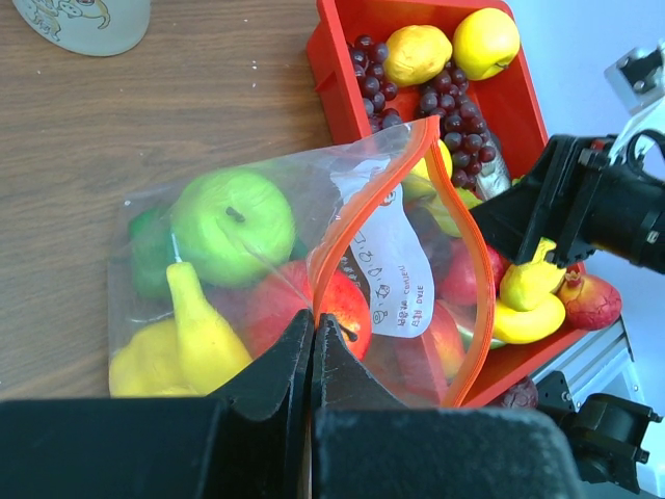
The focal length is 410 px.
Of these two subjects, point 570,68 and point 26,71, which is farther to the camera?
point 570,68

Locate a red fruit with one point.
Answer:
(286, 306)

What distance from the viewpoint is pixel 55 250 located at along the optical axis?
0.310m

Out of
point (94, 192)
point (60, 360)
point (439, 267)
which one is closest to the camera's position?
point (439, 267)

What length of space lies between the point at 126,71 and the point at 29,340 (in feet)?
0.770

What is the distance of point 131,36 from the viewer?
1.120 feet

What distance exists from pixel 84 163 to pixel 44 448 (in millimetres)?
360

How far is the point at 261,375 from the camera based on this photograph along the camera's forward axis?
0.088 m

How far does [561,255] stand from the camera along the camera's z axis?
302 millimetres

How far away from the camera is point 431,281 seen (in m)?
0.193

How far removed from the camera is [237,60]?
40.5cm

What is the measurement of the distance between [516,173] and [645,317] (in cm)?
35.1

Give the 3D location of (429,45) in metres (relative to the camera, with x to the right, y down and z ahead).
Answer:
(0.103, -0.237, 0.459)

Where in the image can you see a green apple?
(231, 222)

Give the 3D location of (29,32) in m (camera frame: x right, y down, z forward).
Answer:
(-0.247, -0.175, 0.320)

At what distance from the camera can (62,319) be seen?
0.307 meters

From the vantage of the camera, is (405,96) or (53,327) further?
(405,96)

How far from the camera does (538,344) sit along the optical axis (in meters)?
0.474

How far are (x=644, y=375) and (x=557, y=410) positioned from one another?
0.296 metres
